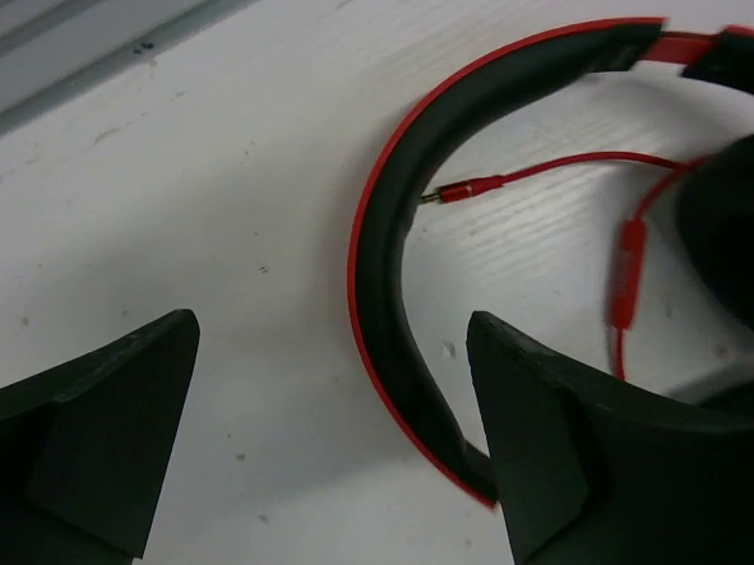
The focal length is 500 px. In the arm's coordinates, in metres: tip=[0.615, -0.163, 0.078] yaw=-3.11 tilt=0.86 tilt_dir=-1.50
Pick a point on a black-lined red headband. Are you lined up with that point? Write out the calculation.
Black-lined red headband: pixel (540, 64)
Spot straight below the gripper: (338, 297)
Offset right in the image ≈ 0.074 m
Offset up in the image ≈ 0.084 m
Image right, in the arm's axes = (cos(yaw), sin(yaw)) = (cos(-3.11), sin(-3.11)) = (-1.000, -0.032)
Image up, in the arm's axes = (-sin(yaw), cos(yaw)) = (0.032, -1.000)
Move = offset right × image right + offset up × image up = 0.074 × (-1.000, -0.032) + 0.084 × (0.032, -1.000) = (-0.071, -0.086) m
New position = tip + move = (0.615, -0.163) + (-0.071, -0.086) = (0.544, -0.249) m
Length of the move = √((-0.071)² + (-0.086)²) = 0.112 m
Lined up (within 0.02 m)? 0.112 ≥ 0.02, so no
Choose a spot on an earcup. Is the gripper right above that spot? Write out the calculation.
Earcup: pixel (716, 198)
Spot straight below the gripper: (338, 297)
Offset right in the image ≈ 0.134 m
Offset up in the image ≈ 0.035 m
Image right, in the arm's axes = (cos(yaw), sin(yaw)) = (cos(-3.11), sin(-3.11)) = (-1.000, -0.032)
Image up, in the arm's axes = (-sin(yaw), cos(yaw)) = (0.032, -1.000)
Move = offset right × image right + offset up × image up = 0.134 × (-1.000, -0.032) + 0.035 × (0.032, -1.000) = (-0.133, -0.039) m
New position = tip + move = (0.615, -0.163) + (-0.133, -0.039) = (0.482, -0.202) m
Length of the move = √((-0.133)² + (-0.039)²) = 0.139 m
Lined up (within 0.02 m)? 0.139 ≥ 0.02, so no
